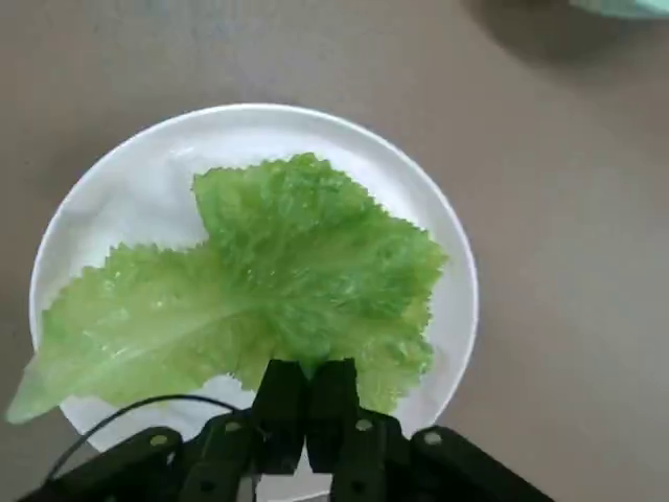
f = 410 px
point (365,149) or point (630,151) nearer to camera point (365,149)
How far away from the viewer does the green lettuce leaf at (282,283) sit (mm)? 141
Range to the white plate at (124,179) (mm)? 149
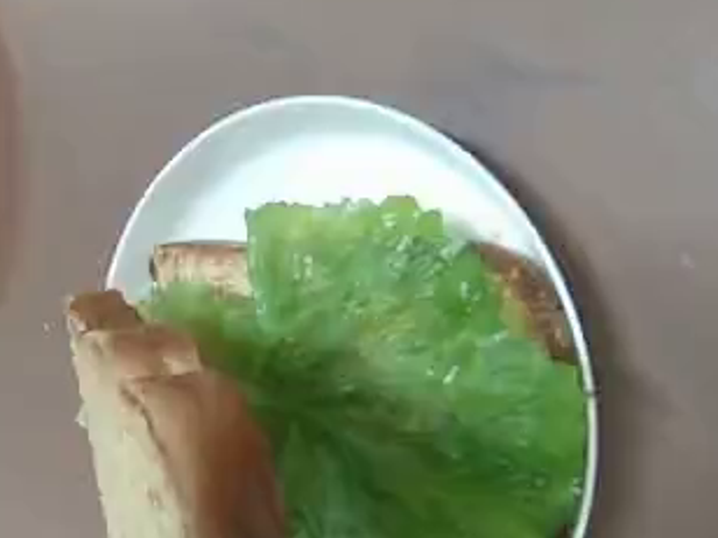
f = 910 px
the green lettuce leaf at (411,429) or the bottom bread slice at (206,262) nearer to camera green lettuce leaf
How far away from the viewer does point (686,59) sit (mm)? 226
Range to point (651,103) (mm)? 231
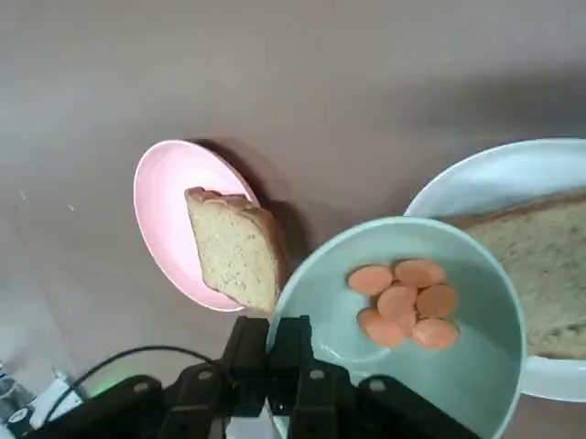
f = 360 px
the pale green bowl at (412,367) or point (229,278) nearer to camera pale green bowl at (412,367)
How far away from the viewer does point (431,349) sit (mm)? 182
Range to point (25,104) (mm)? 537
